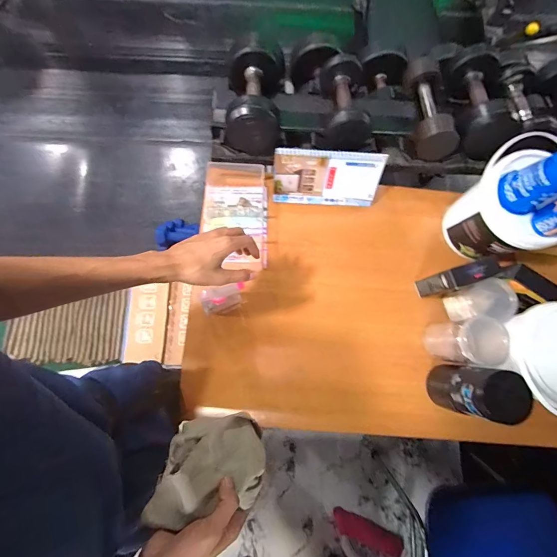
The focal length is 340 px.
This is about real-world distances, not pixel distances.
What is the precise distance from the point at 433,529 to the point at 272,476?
2.240 ft

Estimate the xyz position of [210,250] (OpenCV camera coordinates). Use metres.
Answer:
(-0.104, -0.043, 0.529)

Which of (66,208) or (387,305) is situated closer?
(387,305)

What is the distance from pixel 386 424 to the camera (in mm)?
778

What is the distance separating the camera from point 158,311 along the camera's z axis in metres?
1.223

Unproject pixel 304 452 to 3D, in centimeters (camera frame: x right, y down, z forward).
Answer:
(11.5, 77.8, 153.7)

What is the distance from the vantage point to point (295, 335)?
798 millimetres

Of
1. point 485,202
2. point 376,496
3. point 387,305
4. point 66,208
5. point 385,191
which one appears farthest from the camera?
point 66,208

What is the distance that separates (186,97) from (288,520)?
85.34 inches

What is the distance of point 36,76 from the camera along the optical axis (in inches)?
77.29

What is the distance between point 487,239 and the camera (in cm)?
75.7

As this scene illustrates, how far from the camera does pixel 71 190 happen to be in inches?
69.73

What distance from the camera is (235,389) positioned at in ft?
2.511

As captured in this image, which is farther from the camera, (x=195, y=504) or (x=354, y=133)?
(x=354, y=133)

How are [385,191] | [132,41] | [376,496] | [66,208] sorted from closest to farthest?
1. [385,191]
2. [376,496]
3. [66,208]
4. [132,41]

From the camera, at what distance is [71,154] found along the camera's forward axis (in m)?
1.864

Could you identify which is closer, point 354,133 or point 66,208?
point 354,133

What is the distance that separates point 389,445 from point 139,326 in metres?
1.186

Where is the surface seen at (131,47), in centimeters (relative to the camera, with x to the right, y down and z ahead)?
(-88.0, -138.3, 205.7)

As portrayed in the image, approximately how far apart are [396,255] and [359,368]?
0.290 metres

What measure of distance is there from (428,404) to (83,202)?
1773 millimetres

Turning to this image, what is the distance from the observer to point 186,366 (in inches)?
30.51

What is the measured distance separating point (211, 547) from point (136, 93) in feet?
7.106
